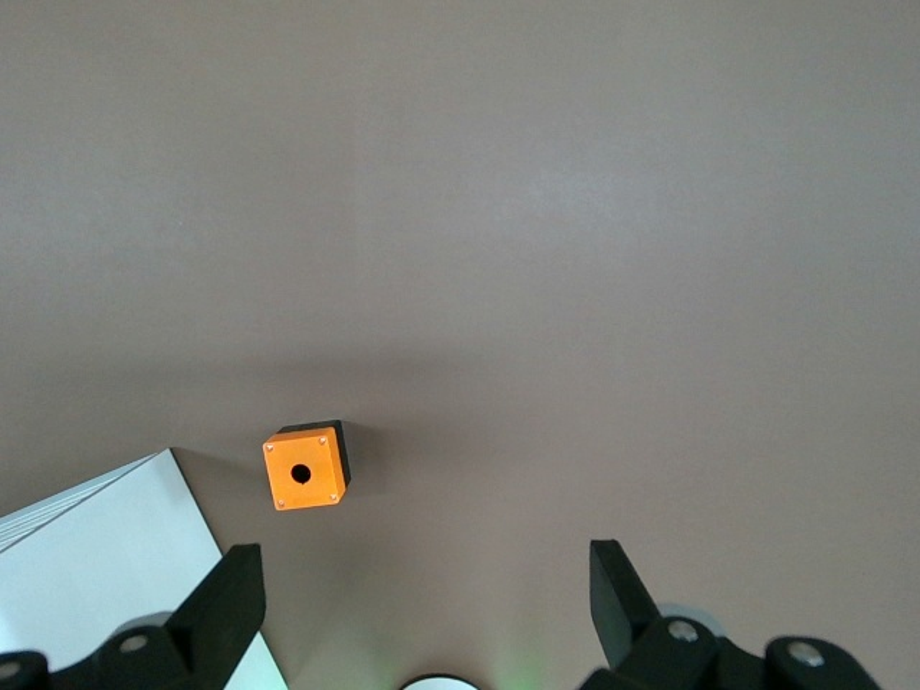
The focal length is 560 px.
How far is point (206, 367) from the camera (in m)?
0.644
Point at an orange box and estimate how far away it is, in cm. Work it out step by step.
Location: (305, 456)
Edges: (268, 472), (346, 459)
Apparent size = √((346 - 268)² + (472 - 459)²) = 79 px
Real size ≈ 8.4 cm
Distance = focal length × real size / apparent size = 560 × 8.4 / 79 = 59.5 cm
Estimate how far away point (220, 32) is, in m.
0.588
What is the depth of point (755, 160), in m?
0.592
